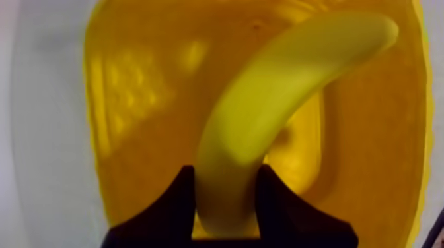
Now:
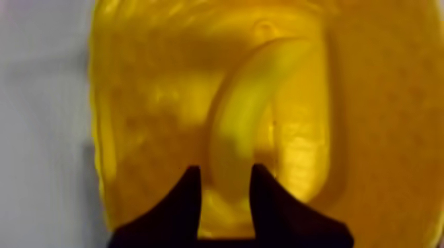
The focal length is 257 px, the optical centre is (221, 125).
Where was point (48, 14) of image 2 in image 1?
[57, 13]
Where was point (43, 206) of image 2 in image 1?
[61, 191]
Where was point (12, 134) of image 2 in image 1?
[31, 125]
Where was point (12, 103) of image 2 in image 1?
[29, 97]
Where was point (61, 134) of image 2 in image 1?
[74, 126]
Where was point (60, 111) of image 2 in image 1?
[73, 105]
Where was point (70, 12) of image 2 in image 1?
[77, 12]
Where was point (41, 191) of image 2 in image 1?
[58, 177]
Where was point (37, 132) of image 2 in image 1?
[53, 124]
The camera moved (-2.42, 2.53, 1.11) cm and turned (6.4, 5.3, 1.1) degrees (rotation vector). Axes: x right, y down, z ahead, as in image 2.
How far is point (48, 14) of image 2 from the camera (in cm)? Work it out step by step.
Match in image 1: (57, 13)
Lens distortion: too large to triangulate
Depth by eye ≈ 24.4 cm
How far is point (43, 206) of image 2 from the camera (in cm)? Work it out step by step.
Match in image 1: (61, 191)
Lens distortion: too large to triangulate
Depth by eye ≈ 25.5 cm
